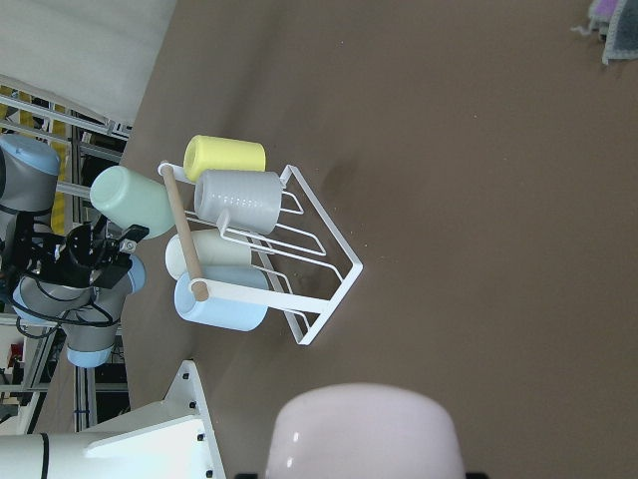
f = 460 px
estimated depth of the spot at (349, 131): 59 centimeters.
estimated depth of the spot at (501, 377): 36 centimeters.
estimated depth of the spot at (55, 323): 72 centimeters.
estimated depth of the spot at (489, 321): 38 centimeters.
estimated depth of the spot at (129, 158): 155 centimeters.
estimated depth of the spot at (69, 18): 186 centimeters.
